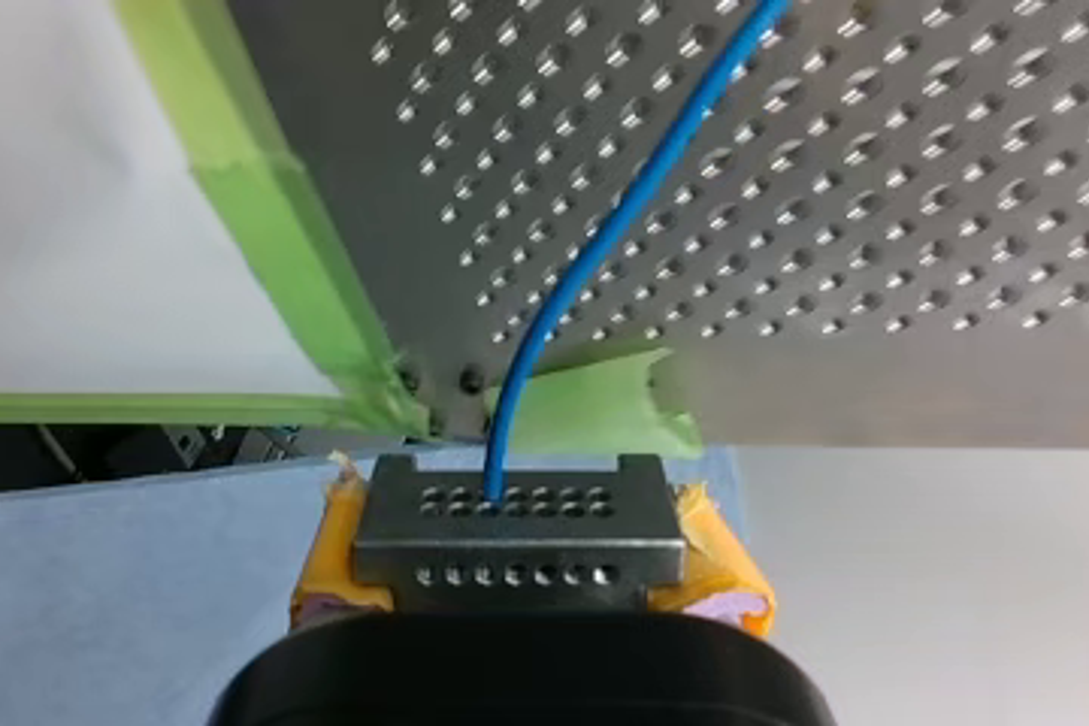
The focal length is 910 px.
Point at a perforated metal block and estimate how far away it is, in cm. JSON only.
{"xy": [521, 524], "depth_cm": 11.4}
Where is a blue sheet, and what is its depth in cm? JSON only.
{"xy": [83, 603], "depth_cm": 50.9}
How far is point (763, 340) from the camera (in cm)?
32.5
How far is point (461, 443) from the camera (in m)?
0.41
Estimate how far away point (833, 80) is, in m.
0.25
